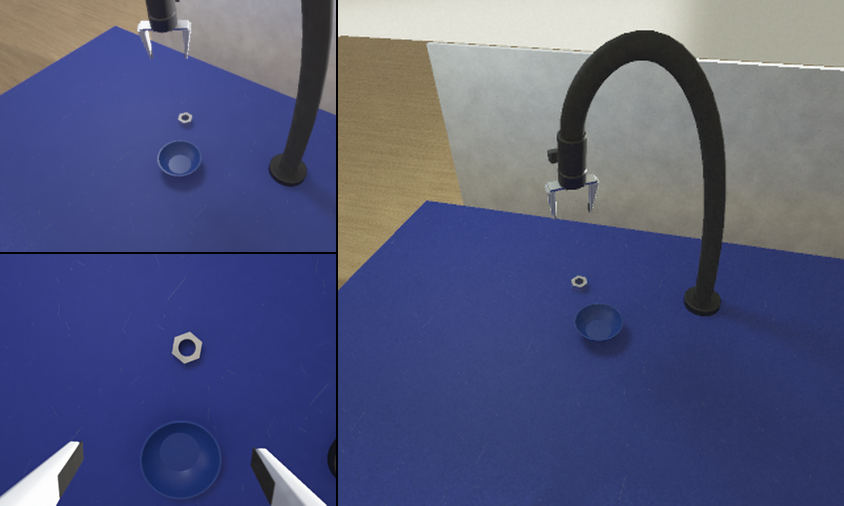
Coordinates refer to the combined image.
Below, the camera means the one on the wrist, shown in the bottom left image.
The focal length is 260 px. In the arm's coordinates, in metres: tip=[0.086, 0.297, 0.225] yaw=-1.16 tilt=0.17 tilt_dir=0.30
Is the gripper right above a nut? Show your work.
Nut: at (197, 347)
Going straight down, the gripper lands at: (167, 383)
Offset right in the image ≈ 0.040 m
Offset up in the image ≈ 0.054 m
Image right, in the arm's axes = (cos(yaw), sin(yaw)) = (cos(-1.16), sin(-1.16)) = (0.399, -0.917)
Image up, in the arm's axes = (-sin(yaw), cos(yaw)) = (0.917, 0.399)
Move = offset right × image right + offset up × image up = 0.040 × (0.399, -0.917) + 0.054 × (0.917, 0.399) = (0.065, -0.015) m
Goal = tip + move = (0.086, 0.297) + (0.065, -0.015) = (0.151, 0.282) m
Distance to move = √(0.065² + (-0.015)²) = 0.067 m
Lined up (within 0.02 m)? 0.067 ≥ 0.02, so no
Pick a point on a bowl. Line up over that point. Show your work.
Bowl: at (181, 460)
Going straight down, the gripper lands at: (167, 383)
Offset right in the image ≈ 0.026 m
Offset up in the image ≈ -0.116 m
Image right, in the arm's axes = (cos(yaw), sin(yaw)) = (cos(-1.16), sin(-1.16)) = (0.399, -0.917)
Image up, in the arm's axes = (-sin(yaw), cos(yaw)) = (0.917, 0.399)
Move = offset right × image right + offset up × image up = 0.026 × (0.399, -0.917) + (-0.116) × (0.917, 0.399) = (-0.096, -0.070) m
Goal = tip + move = (0.086, 0.297) + (-0.096, -0.070) = (-0.010, 0.227) m
Distance to move = √((-0.096)² + (-0.070)²) = 0.119 m
Lined up to begin with (within 0.02 m)? 0.119 ≥ 0.02, so no
